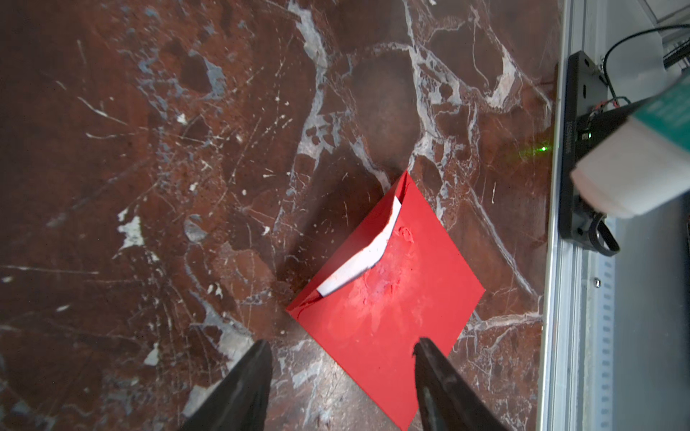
* **further back: pixel <513, 165> or pixel <385, 235>:** pixel <513, 165>
* **pixel <241, 115> camera range:** 124 mm
* **pixel <443, 359> or pixel <153, 150> farther away:** pixel <153, 150>
